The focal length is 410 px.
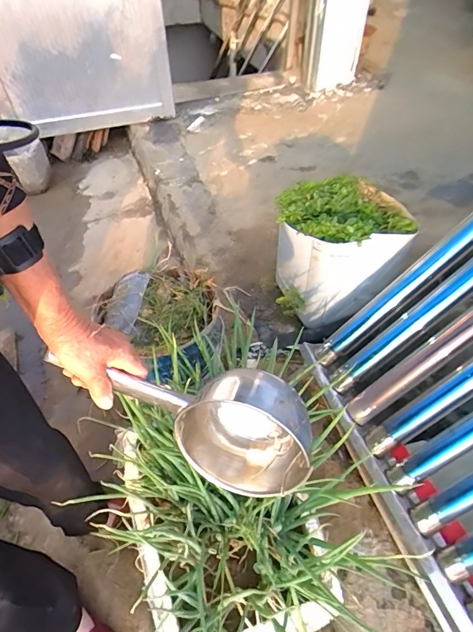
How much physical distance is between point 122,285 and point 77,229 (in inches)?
32.09

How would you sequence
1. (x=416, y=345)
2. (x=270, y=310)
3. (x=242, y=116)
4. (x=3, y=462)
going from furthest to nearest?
(x=242, y=116)
(x=270, y=310)
(x=416, y=345)
(x=3, y=462)

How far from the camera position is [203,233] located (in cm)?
147.9

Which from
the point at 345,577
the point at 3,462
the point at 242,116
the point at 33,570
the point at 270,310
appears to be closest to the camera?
the point at 3,462

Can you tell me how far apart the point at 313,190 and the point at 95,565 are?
40.99 inches

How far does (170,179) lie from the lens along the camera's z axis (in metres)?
1.678

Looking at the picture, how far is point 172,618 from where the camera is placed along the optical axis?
2.119 ft

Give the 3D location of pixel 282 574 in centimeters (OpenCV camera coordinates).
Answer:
(7.2, 40.9, 64.4)

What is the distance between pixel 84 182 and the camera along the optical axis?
5.913 ft

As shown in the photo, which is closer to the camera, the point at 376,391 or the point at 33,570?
the point at 33,570

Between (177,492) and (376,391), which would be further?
(376,391)

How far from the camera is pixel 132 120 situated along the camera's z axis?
1802 mm

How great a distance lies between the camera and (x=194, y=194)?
1.611 metres

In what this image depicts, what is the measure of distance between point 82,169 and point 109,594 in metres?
1.669

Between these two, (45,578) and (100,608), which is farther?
(100,608)

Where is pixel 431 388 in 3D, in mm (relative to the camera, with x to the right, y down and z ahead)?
(406, 151, 847)

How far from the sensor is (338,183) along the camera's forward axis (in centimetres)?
109.0

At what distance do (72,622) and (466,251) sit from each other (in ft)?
3.605

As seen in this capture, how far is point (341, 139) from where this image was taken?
6.844 ft

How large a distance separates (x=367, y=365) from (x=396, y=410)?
118mm

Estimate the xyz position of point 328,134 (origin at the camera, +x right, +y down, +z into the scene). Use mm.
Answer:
(474, -936, 2094)

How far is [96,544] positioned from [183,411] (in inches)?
25.34

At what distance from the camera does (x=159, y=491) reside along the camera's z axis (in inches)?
27.47
